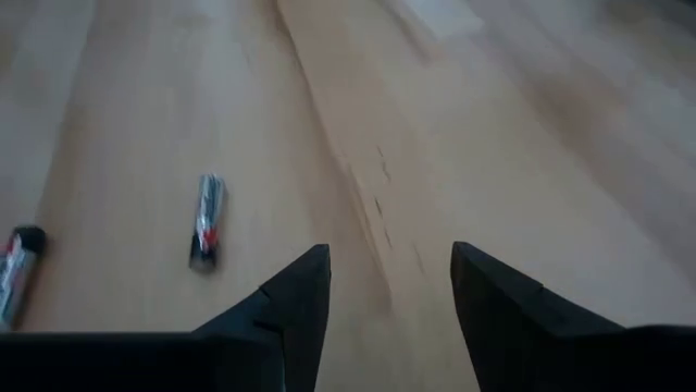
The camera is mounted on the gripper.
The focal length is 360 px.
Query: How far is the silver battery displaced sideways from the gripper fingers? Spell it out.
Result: Left seven centimetres.
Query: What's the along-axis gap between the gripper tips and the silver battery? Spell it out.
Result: Three centimetres.
